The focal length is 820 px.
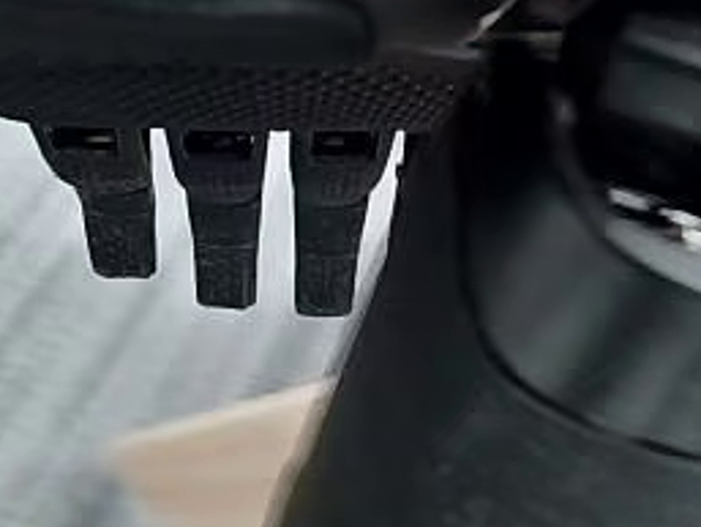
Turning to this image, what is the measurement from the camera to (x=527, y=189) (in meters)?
0.064

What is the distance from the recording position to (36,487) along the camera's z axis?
0.592 metres

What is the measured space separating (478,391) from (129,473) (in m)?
0.598

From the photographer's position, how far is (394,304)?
7.4 centimetres

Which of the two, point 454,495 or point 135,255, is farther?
point 135,255

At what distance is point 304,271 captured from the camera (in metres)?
0.168

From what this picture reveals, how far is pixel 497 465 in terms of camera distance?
2.75 inches

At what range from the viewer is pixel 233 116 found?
3.39 inches

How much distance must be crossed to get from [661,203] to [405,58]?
0.081 feet

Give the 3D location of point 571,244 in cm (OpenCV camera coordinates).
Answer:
(1.6, -0.1, 6.2)

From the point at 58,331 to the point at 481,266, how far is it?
0.611 metres

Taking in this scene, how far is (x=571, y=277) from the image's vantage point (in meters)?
0.062

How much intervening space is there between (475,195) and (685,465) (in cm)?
2.7

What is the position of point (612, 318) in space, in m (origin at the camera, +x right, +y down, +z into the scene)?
(0.019, 0.004, 0.062)

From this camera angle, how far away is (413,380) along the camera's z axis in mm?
72

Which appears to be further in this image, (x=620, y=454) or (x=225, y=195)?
(x=225, y=195)

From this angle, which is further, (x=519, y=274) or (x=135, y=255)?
(x=135, y=255)

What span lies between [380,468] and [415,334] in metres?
0.013

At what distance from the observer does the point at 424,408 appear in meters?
0.072

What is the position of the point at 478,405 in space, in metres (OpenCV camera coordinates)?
(0.010, 0.012, 0.068)
